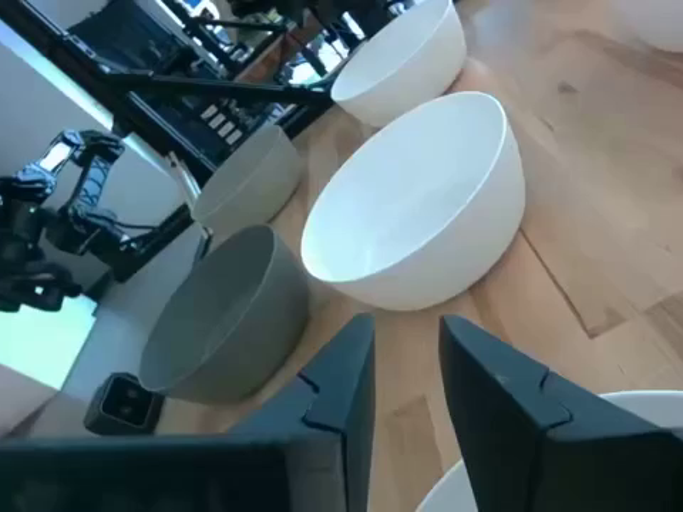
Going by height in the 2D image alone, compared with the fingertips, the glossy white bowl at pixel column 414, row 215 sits higher.
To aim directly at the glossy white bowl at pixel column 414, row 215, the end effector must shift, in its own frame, down.
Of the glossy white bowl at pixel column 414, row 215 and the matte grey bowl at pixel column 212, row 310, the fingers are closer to the glossy white bowl.
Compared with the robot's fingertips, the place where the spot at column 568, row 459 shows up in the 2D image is lower.
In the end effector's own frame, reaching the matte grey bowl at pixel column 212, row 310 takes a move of 16.6 cm left, 15.0 cm down and 30.1 cm forward.
